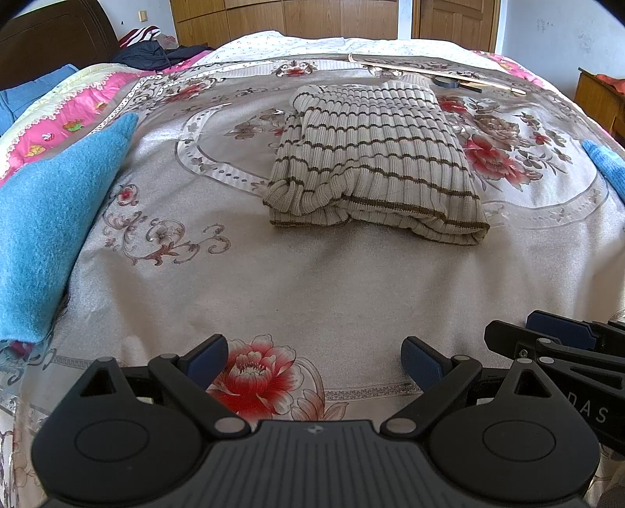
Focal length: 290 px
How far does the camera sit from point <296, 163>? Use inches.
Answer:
The depth is 8.5in.
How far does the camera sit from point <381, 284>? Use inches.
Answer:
The depth is 7.5in.
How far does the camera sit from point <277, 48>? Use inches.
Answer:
The depth is 31.5in.
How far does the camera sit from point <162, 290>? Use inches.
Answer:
The depth is 7.5in.
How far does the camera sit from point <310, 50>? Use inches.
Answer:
The depth is 29.4in.
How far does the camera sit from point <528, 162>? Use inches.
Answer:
The depth is 11.9in.
